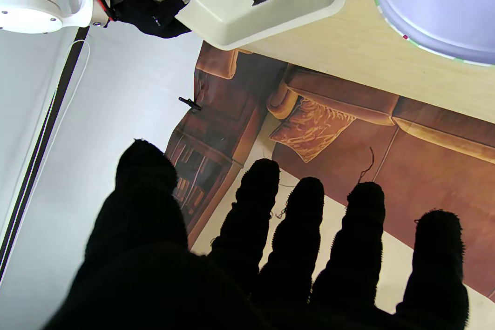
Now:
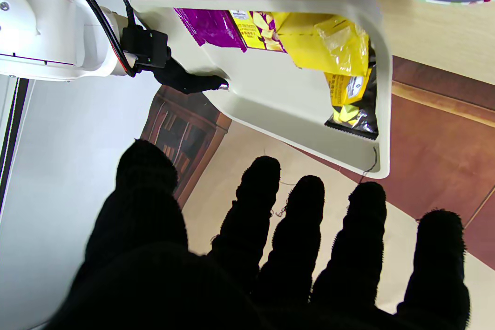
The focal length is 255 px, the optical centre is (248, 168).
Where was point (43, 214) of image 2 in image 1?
[55, 243]
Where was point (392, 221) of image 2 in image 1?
hidden
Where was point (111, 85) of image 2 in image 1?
[133, 119]
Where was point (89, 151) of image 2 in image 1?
[106, 181]
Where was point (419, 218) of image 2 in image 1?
hidden
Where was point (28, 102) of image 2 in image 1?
[54, 134]
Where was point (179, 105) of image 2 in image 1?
[197, 139]
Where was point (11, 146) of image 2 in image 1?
[33, 175]
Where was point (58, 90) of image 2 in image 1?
[83, 123]
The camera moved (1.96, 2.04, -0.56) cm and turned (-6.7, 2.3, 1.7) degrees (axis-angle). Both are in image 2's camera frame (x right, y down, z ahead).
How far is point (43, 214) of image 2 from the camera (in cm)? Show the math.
Match in image 1: (55, 243)
Lens distortion: small
Corrected for the turn = (55, 243) rotated by (6.7, -2.3, -1.7) degrees = (46, 219)
Parallax in y = 219 - 214 = 5 px, too small to triangulate
Estimated depth ≈ 104.1 cm
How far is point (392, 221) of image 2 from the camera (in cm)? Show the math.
Match in image 1: hidden, so can't triangulate
Estimated depth ≈ 66.8 cm
